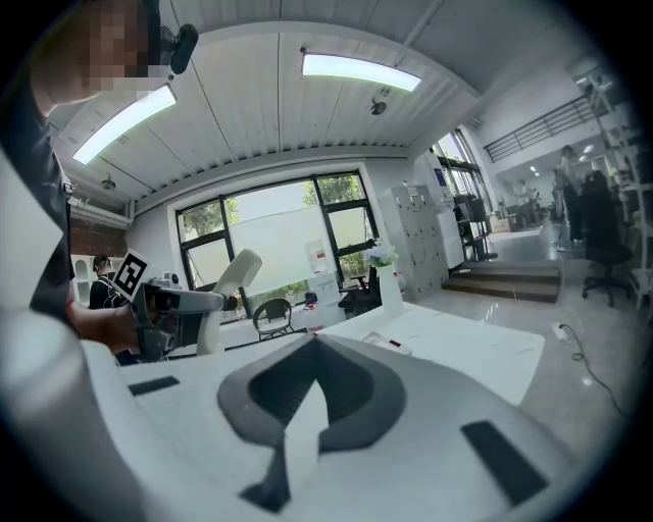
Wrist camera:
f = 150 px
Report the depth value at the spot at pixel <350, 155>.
2.47 metres
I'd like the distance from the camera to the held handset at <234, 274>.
0.21 metres
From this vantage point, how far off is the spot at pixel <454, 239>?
2.41 metres
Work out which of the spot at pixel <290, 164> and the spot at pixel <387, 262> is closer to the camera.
the spot at pixel <387, 262>
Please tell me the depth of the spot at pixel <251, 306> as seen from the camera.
2.44 metres
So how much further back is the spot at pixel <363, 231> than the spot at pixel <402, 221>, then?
0.74 metres
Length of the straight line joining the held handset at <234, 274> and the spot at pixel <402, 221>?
2.50 metres
